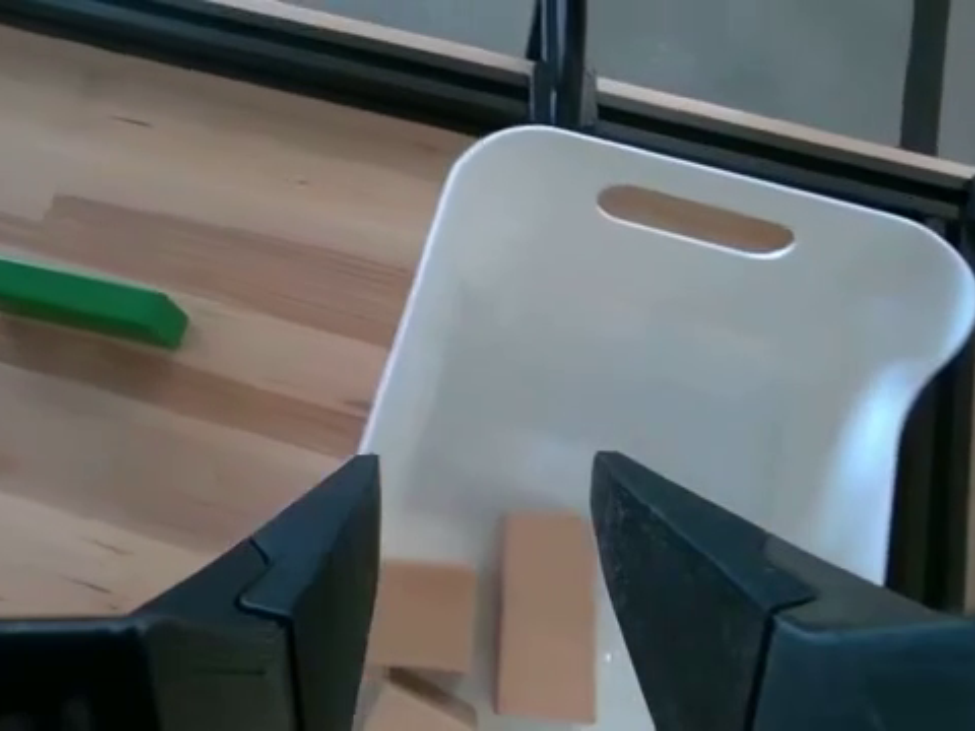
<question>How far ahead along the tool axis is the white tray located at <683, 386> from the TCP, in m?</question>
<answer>about 0.128 m</answer>
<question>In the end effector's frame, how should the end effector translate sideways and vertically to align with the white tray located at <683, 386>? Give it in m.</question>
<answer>right: 0.081 m, down: 0.036 m</answer>
